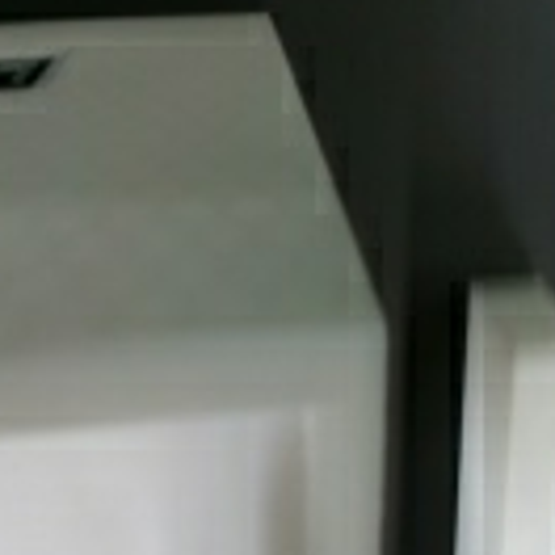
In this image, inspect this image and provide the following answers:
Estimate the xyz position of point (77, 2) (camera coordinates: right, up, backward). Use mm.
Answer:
(-49, 38, -166)

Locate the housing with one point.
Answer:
[65,309]

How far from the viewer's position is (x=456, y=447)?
198 millimetres

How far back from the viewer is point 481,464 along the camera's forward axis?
18.3cm

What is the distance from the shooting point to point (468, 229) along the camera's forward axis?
0.185 metres

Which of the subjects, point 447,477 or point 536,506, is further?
point 447,477

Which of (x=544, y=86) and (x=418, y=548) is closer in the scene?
(x=544, y=86)

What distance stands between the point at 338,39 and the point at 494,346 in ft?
0.200

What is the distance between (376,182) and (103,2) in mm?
75

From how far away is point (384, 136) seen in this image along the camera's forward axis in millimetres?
179

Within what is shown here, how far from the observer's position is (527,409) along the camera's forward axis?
0.164 m

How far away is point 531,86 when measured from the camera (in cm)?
18.0

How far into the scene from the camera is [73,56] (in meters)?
0.123

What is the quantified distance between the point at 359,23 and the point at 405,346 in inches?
2.12

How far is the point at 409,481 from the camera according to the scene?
0.198 metres

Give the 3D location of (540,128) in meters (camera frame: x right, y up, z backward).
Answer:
(0.072, 0.023, -0.182)

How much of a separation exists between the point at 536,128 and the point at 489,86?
0.050ft
